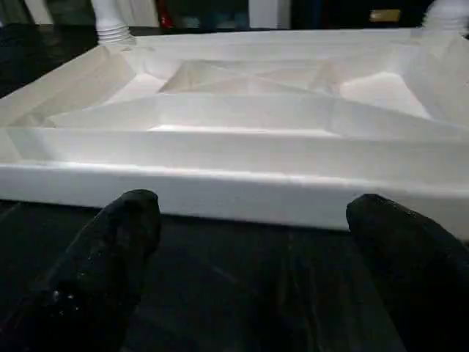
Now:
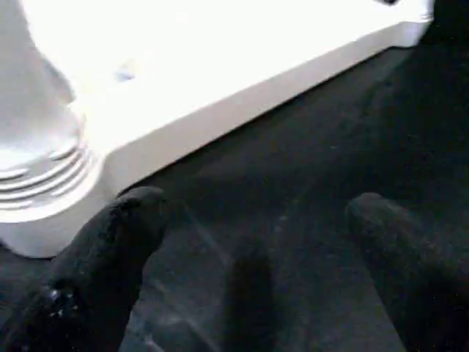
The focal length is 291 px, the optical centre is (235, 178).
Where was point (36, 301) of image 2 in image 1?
on the gripper
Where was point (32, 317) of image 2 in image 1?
on the gripper
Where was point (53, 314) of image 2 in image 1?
on the gripper
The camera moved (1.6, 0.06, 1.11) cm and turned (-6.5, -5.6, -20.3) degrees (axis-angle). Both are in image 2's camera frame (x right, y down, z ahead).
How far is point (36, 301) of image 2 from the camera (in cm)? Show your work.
In image 1: it moves with the camera, so can't triangulate
Estimated depth ≈ 5.4 cm
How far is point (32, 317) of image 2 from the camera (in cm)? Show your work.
In image 1: it moves with the camera, so can't triangulate
Estimated depth ≈ 5.1 cm
